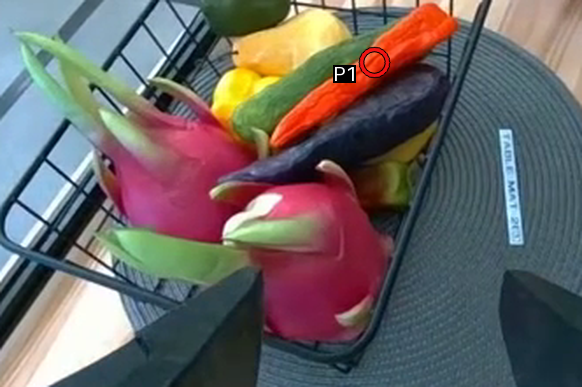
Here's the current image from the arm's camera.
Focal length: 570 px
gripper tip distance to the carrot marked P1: 265 mm.
